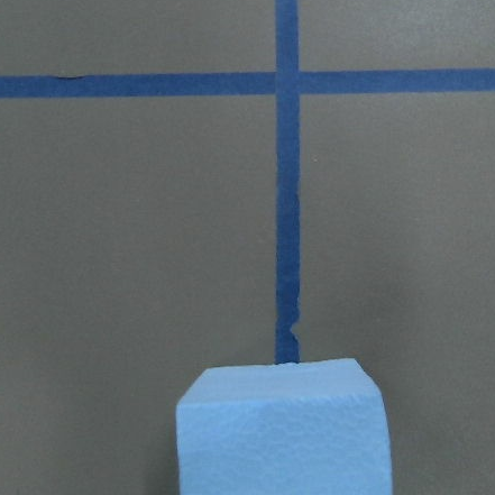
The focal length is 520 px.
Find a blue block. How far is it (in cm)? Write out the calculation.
Position in the image: (284, 428)
Endpoints: (177, 427), (386, 427)
Span in the image = 386 - 177 = 209 px
Real span ≈ 5.9 cm
Depth = focal length * real span / span in the image = 520 * 5.9 / 209 = 14.7 cm
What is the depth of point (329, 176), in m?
0.22
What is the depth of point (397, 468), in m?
0.20
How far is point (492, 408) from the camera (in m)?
0.20
